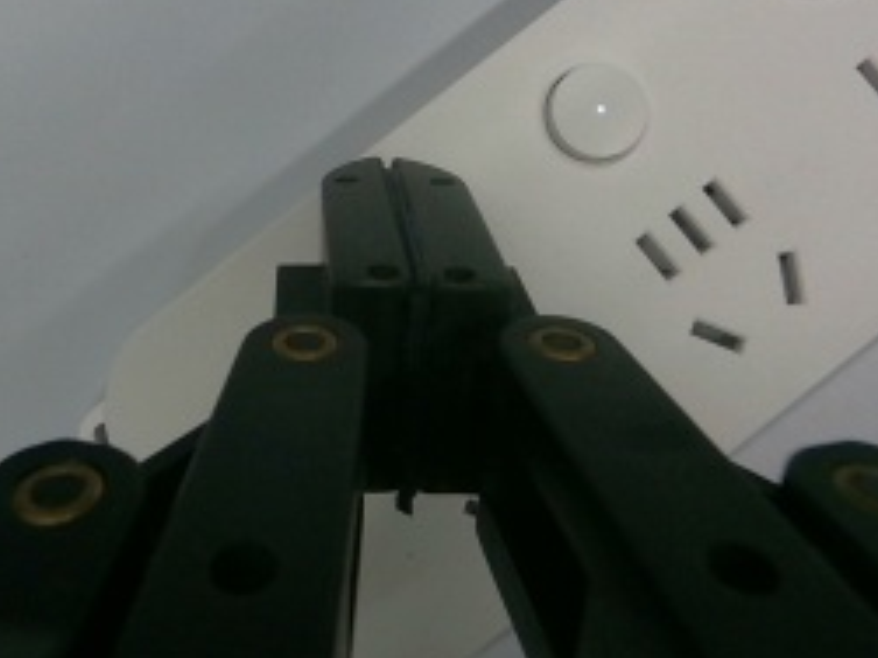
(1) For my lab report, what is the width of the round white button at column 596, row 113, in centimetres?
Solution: 1.4 centimetres
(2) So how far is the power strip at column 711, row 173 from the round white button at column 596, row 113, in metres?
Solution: 0.019 metres
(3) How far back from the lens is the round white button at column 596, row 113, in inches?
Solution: 4.4 inches
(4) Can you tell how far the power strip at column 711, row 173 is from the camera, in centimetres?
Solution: 11.1 centimetres
